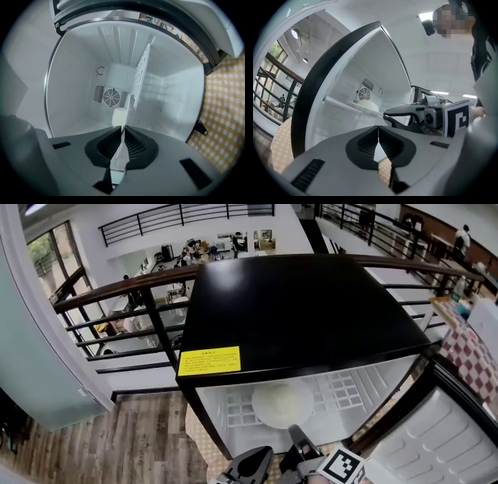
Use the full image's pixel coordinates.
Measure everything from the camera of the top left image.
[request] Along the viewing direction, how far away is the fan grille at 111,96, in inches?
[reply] around 11.2 inches
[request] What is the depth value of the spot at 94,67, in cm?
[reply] around 26.7 centimetres
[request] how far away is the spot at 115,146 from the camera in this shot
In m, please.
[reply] around 0.077 metres
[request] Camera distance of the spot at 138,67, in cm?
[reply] around 18.4 centimetres
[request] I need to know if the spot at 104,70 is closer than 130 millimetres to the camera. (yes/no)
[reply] no
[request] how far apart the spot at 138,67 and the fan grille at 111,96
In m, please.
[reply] around 0.180 metres
